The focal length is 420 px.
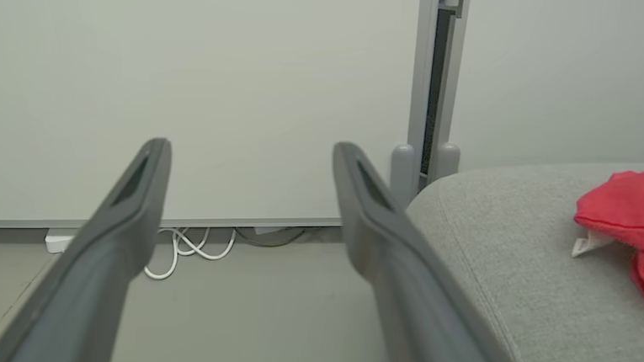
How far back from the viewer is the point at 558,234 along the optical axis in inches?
14.95

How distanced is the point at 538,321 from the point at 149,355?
0.580 metres

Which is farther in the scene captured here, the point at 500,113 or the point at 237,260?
the point at 237,260

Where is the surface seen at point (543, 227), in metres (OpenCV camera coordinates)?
(0.187, 0.038, 0.390)

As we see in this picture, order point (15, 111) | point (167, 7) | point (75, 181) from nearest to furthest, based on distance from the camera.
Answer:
1. point (167, 7)
2. point (15, 111)
3. point (75, 181)

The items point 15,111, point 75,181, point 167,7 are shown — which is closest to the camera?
point 167,7

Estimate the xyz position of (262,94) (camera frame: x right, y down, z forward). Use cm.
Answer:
(-10.5, -15.1, 70.8)

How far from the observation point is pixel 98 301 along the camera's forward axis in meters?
0.065

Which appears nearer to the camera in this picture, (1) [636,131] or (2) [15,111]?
(2) [15,111]

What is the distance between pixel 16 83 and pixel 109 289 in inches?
31.86

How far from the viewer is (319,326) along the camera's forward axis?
0.733 metres

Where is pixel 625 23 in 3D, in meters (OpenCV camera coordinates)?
(0.472, -0.248, 0.683)

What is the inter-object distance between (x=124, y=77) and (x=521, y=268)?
0.642 m

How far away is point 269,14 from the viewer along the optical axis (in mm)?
637

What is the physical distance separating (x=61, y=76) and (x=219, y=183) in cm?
35.1

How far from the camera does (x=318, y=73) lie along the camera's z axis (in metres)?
0.696

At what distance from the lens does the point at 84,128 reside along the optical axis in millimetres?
715

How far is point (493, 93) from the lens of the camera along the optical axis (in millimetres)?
737

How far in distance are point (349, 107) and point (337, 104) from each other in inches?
0.90

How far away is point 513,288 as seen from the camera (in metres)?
0.344

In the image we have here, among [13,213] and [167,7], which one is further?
[13,213]

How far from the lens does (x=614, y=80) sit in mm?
733

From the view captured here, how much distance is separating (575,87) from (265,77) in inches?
20.41
